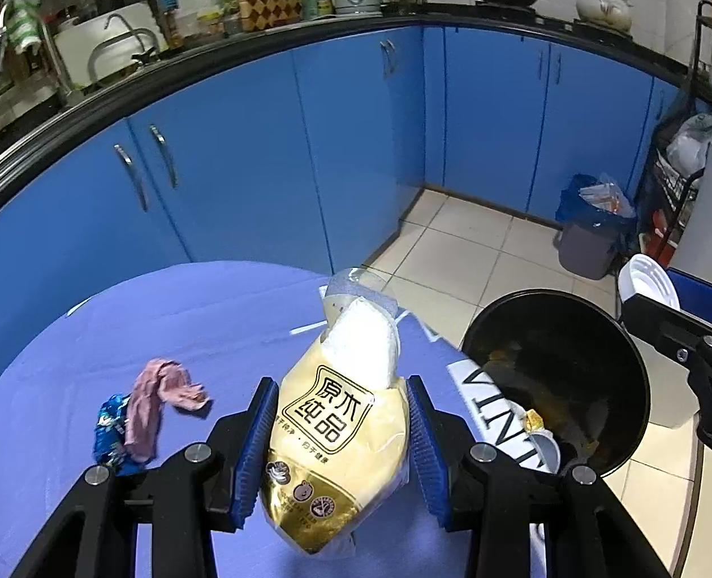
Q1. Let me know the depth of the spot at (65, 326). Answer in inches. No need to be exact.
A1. 11

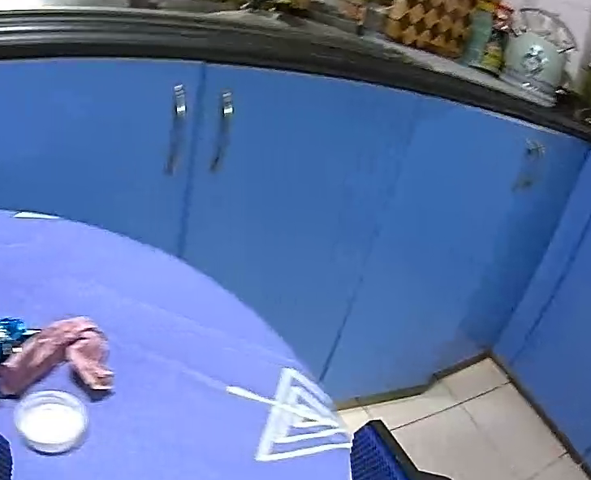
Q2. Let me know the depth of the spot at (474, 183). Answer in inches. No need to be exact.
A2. 36

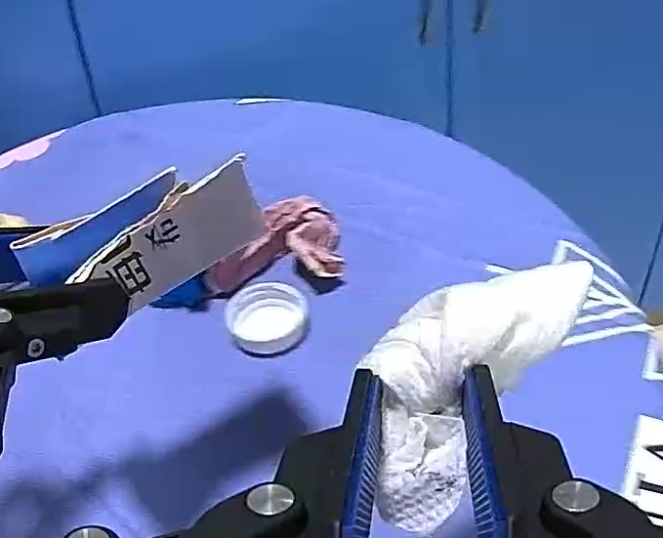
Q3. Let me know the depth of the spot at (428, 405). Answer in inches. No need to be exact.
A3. 5

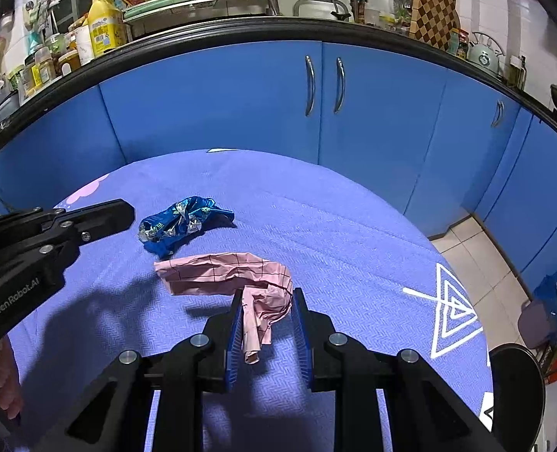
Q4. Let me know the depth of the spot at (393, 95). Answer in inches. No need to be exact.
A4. 16

